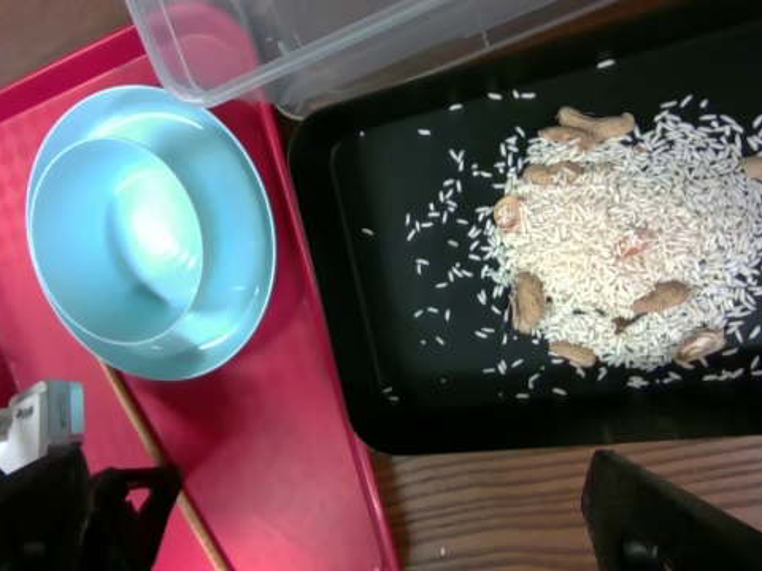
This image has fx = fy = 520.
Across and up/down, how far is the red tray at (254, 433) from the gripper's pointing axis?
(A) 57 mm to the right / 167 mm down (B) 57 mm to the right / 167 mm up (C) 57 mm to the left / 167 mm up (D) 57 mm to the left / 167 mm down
D

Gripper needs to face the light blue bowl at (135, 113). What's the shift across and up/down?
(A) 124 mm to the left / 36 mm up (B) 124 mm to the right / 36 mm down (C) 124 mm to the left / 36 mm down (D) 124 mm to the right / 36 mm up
A

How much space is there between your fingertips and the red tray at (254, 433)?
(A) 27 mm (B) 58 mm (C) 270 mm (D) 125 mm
C

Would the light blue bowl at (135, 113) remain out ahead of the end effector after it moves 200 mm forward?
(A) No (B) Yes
B

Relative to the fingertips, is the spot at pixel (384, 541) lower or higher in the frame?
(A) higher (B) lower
B

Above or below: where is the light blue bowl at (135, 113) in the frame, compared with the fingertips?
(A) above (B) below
A

